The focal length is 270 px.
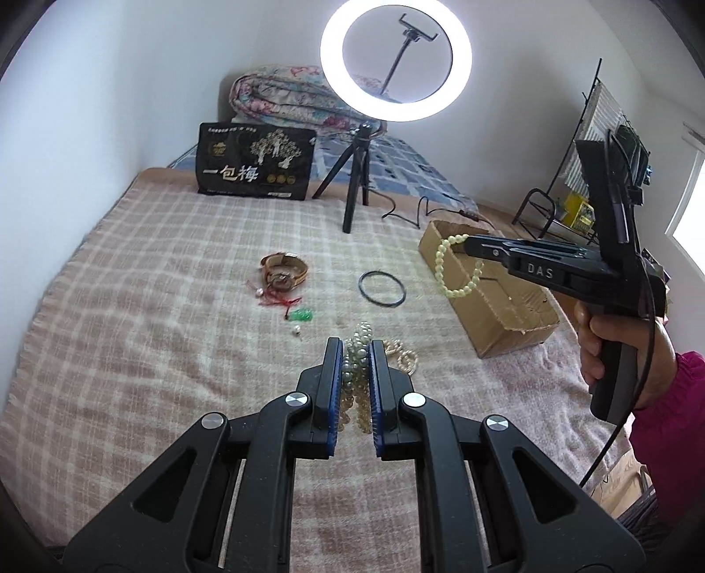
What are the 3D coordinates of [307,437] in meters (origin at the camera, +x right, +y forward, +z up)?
(-0.012, 0.064, -0.043)

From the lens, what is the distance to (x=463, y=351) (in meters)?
0.336

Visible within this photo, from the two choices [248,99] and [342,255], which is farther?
[248,99]

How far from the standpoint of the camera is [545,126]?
5.008 feet

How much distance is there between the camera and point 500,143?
1.645 meters

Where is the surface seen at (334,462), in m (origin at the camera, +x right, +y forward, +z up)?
(-0.017, 0.201, -0.164)

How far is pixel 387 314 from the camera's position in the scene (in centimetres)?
35.5

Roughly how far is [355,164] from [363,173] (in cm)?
5.9

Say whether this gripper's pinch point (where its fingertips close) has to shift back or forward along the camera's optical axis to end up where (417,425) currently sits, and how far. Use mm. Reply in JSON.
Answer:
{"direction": "back", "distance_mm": 64}

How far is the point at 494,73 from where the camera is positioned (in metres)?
1.266

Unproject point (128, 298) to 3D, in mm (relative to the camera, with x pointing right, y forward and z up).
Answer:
(-276, 249, -25)

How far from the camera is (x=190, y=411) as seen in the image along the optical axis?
0.637 ft

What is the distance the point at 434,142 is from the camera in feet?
5.346

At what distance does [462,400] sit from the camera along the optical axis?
0.912 ft

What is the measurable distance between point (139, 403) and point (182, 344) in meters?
0.083

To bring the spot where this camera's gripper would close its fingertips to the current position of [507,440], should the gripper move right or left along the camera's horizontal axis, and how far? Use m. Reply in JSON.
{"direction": "right", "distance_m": 0.039}

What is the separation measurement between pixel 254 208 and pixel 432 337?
379 mm

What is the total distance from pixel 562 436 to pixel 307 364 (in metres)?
0.371

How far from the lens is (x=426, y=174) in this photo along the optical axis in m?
1.034

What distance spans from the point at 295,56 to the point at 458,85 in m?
1.262

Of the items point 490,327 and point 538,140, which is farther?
point 538,140

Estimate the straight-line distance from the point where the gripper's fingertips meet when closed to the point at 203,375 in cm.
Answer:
18.4

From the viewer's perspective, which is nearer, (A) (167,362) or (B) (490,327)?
(A) (167,362)

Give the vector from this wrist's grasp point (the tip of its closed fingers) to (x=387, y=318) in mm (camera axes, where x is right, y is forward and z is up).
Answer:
(45, 218, -17)

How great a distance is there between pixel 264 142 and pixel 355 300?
1.137 feet

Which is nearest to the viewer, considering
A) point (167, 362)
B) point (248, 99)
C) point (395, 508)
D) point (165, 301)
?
point (395, 508)

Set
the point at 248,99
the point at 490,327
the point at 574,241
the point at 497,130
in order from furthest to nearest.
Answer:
the point at 574,241
the point at 497,130
the point at 248,99
the point at 490,327
